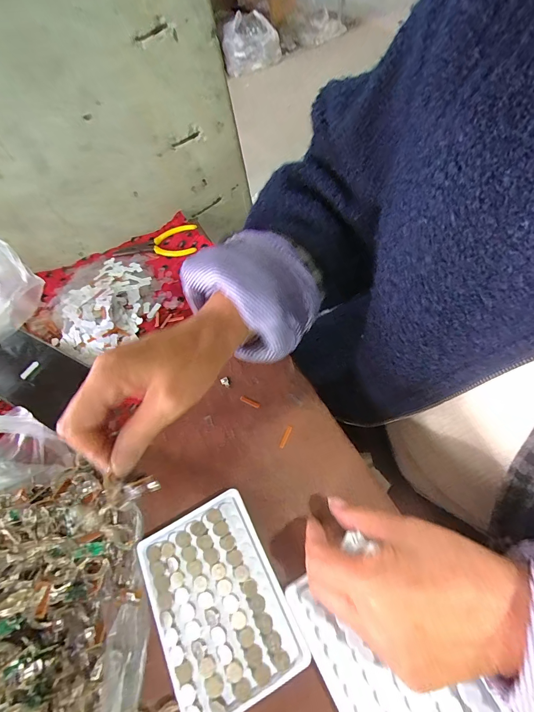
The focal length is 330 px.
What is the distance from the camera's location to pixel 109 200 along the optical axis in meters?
0.443

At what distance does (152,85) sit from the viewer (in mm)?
379

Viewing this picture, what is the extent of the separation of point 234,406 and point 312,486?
0.110m

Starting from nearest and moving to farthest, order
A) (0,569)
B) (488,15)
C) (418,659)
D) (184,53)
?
(488,15) < (418,659) < (0,569) < (184,53)

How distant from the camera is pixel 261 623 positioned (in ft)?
0.788

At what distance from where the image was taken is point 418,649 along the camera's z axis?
186 mm

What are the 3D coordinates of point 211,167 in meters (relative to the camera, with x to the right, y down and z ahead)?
(-0.082, -0.278, 0.485)

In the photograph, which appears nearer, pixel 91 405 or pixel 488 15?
pixel 488 15

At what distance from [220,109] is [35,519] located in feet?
1.709

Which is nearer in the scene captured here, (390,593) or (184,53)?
(390,593)

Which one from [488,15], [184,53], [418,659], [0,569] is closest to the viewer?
[488,15]

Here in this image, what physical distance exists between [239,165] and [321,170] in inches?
10.91

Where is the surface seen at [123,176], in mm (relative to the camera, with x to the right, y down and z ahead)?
(-188, -236, 433)

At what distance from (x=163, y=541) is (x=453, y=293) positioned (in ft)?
0.980

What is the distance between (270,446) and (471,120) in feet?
0.907

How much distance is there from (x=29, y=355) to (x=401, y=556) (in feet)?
1.565

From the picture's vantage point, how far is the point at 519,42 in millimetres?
151

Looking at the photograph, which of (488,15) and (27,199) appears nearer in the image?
(488,15)

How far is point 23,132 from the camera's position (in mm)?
351

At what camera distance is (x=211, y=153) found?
476mm

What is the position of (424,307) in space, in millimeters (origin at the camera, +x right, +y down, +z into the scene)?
(110, -34, 230)

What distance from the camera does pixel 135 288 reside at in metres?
0.434

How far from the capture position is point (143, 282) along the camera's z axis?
44.1cm
